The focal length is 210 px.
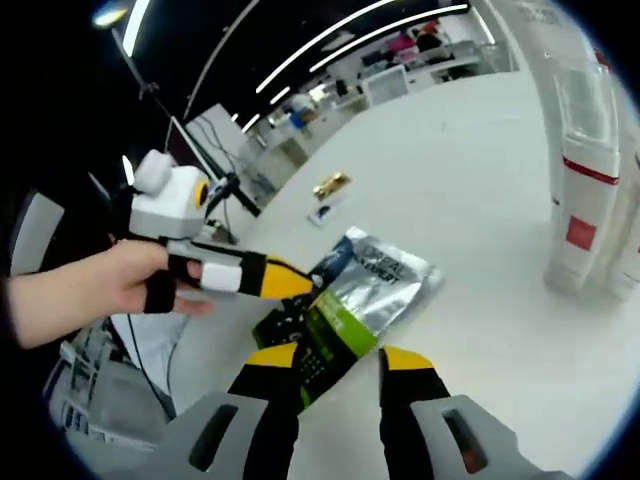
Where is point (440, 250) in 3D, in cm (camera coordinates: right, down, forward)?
(8.1, 0.0, 14.3)

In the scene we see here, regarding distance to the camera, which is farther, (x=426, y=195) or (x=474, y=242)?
(x=426, y=195)

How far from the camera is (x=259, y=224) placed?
46.2 centimetres

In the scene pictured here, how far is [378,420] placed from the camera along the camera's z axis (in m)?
0.088

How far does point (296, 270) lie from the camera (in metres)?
0.187

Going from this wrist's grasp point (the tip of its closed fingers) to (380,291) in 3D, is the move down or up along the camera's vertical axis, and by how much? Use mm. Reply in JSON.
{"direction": "up", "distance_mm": 25}

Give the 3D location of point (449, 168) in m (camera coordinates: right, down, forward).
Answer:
(0.132, -0.092, 0.199)

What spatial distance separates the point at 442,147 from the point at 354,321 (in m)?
0.252

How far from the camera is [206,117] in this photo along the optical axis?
325.8cm

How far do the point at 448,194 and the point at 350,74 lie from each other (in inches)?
159.16

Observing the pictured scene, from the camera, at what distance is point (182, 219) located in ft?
0.447

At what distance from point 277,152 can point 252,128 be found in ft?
4.456

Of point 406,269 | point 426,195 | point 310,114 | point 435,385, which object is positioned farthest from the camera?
point 310,114

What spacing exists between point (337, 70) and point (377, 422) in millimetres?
4318

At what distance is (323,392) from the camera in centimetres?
11.9

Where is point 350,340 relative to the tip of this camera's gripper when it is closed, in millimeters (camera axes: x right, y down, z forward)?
(1, 6, 6)

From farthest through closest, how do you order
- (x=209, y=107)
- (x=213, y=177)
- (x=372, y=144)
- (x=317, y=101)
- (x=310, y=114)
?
(x=209, y=107), (x=317, y=101), (x=310, y=114), (x=213, y=177), (x=372, y=144)

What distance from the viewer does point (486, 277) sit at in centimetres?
10.7

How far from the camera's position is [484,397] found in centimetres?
6.4

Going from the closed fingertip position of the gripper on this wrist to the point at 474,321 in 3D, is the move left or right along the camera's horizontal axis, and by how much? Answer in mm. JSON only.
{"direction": "right", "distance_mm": 70}

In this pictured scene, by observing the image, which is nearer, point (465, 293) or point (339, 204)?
point (465, 293)

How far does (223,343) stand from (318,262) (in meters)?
0.165

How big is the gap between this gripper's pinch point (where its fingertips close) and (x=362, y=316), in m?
0.021

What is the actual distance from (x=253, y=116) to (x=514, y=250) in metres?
5.070

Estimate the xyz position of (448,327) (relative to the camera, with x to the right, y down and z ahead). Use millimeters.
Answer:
(68, 45, 104)

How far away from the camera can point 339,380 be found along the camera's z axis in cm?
12.0

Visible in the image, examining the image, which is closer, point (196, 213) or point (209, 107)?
point (196, 213)
